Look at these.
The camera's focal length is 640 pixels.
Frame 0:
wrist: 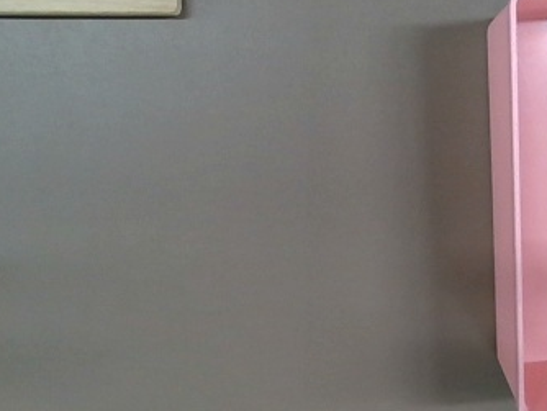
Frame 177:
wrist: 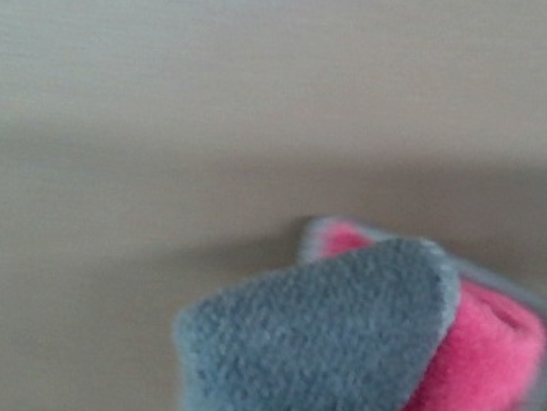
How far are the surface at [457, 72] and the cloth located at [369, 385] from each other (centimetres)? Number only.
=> 7.7
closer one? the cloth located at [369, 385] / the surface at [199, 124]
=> cloth located at [369, 385]
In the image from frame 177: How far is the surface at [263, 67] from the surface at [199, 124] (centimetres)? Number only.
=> 2.0
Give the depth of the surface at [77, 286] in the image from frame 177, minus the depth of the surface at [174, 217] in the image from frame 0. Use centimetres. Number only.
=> -38.4
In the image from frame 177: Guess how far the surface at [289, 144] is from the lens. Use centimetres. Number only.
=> 15.5
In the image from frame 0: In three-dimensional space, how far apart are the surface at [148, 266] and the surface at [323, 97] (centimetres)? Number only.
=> 20.6
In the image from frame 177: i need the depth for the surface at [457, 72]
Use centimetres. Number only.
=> 14.9
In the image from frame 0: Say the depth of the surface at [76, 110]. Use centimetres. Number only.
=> 54.3
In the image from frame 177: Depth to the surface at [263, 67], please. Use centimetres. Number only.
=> 15.2
